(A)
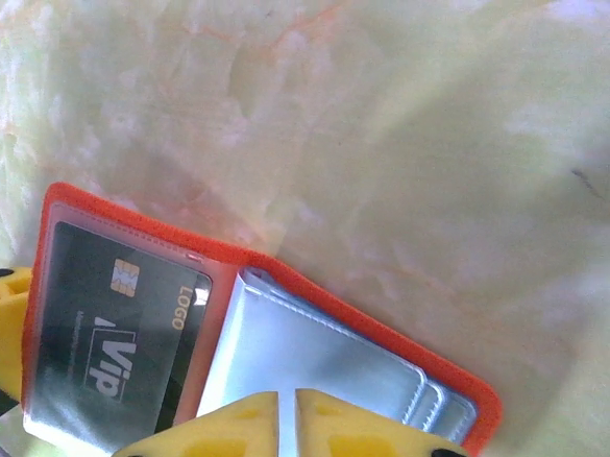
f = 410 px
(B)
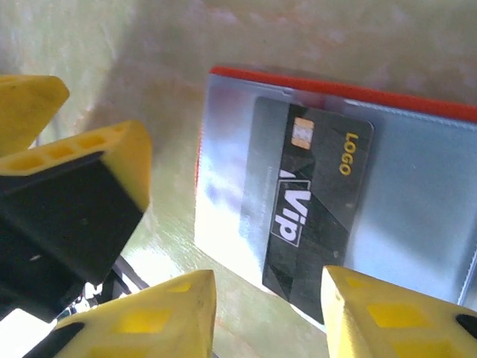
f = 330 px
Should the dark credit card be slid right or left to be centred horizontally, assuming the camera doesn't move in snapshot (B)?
left
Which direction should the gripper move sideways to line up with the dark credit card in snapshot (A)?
left
